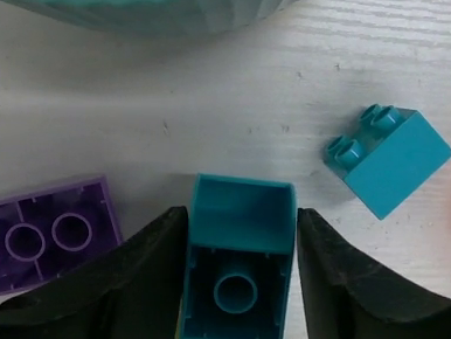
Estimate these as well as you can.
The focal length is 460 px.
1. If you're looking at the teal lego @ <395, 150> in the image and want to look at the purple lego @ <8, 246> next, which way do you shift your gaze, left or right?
Left
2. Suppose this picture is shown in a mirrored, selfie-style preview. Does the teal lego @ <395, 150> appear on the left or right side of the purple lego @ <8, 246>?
Left
